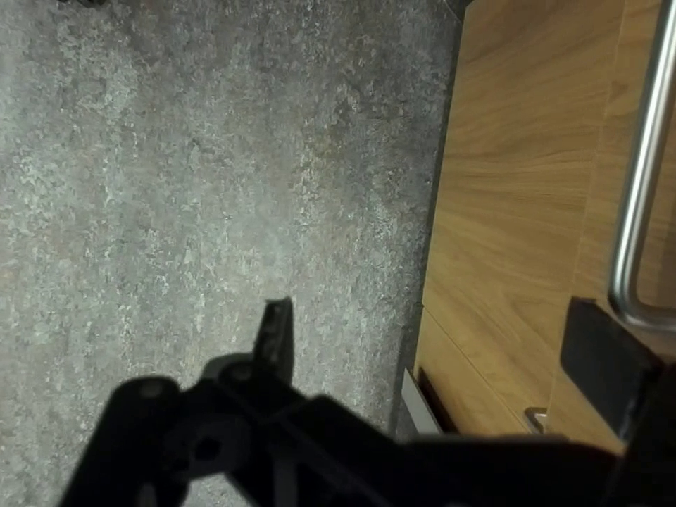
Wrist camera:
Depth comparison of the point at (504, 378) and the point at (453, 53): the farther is the point at (453, 53).
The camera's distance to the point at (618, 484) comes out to 3.0 inches.
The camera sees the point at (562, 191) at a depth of 17.1 inches.
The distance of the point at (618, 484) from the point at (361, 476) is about 1.5 inches.
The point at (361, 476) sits 3.1 inches from the camera.
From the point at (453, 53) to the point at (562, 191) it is 20.5 inches.
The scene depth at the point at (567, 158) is 17.0 inches.
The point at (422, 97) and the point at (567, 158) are 19.2 inches apart.
